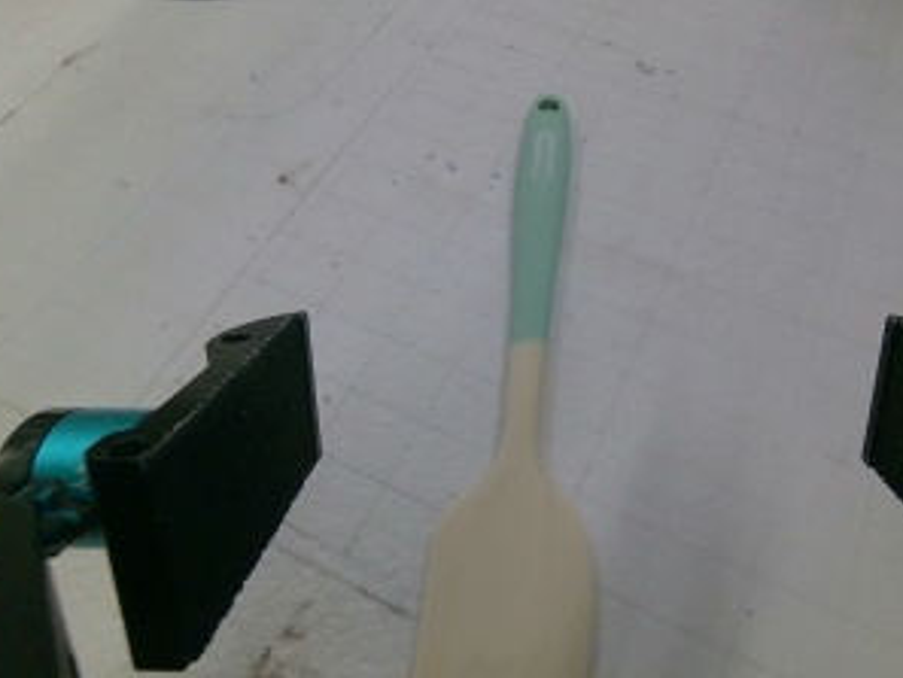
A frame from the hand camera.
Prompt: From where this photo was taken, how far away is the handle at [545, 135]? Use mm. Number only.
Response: 246

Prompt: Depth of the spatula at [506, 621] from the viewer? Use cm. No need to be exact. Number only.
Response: 16

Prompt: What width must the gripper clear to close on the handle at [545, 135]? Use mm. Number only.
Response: 17

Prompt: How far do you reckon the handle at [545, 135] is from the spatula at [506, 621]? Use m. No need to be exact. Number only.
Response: 0.17

